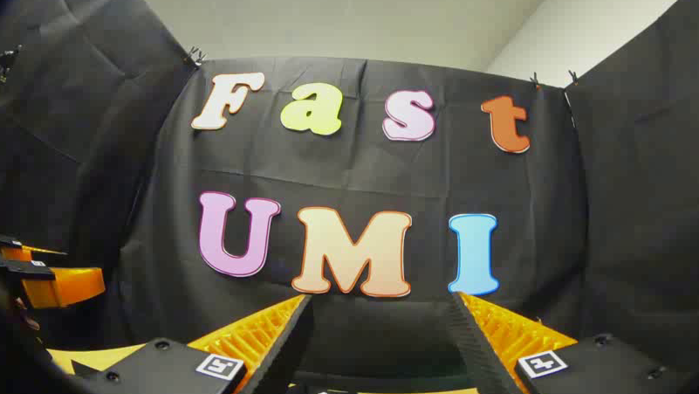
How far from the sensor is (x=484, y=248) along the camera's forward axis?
847mm

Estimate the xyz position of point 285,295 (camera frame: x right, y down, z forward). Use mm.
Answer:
(-206, 352, 850)

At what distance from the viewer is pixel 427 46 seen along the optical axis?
2810 mm

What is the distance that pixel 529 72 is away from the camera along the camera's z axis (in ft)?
6.782

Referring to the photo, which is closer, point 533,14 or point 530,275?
point 530,275

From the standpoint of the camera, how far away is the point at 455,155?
98.6 cm

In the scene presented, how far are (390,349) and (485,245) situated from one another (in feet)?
1.591

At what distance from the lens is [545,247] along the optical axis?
81.4 cm

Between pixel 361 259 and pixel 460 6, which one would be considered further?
pixel 460 6

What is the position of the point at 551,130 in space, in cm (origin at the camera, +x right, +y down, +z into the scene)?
(86.4, -32.3, 98.7)

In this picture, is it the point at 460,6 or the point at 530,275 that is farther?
the point at 460,6

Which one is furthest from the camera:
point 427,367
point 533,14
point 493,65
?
point 493,65

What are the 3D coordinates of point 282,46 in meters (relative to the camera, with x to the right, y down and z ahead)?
(-0.818, -1.953, 2.862)

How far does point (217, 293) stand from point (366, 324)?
1.648 ft

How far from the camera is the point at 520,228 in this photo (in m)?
0.853

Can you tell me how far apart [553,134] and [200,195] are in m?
1.448

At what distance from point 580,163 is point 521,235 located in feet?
1.638

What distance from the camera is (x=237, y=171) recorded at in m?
0.998

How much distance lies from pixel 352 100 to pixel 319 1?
2.031 meters

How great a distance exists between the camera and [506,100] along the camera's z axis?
1.060 m

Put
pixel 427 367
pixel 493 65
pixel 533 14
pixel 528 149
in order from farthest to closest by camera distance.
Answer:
pixel 493 65 → pixel 533 14 → pixel 528 149 → pixel 427 367

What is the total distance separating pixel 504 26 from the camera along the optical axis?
2.247m

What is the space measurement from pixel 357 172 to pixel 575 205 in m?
0.857
